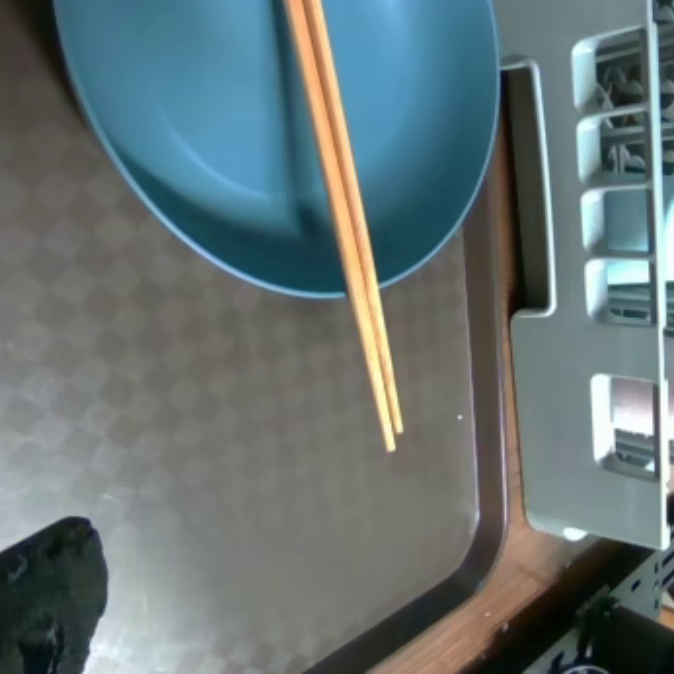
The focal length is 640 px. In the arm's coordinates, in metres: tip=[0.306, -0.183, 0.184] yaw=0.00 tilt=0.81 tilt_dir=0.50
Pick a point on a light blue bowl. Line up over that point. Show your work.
Light blue bowl: at (176, 37)
Spot straight below the gripper: (47, 374)
Gap right in the picture ~ 0.051 m
Gap up in the picture ~ 0.132 m
Picture right, in the arm's axes = (cos(yaw), sin(yaw)) = (cos(0.00), sin(0.00)) = (1.000, 0.000)
Picture up, in the arm's axes = (-sin(yaw), cos(yaw)) = (0.000, 1.000)
Move = gap right * picture right + gap up * picture up = 0.051 * (1.000, 0.000) + 0.132 * (0.000, 1.000) = (0.051, 0.132) m
New position = tip + move = (0.306, -0.183) + (0.051, 0.132) = (0.357, -0.051) m
Length of the move = sqrt(0.051**2 + 0.132**2) = 0.142 m
Lined up already (within 0.02 m)? 0.142 >= 0.02, so no
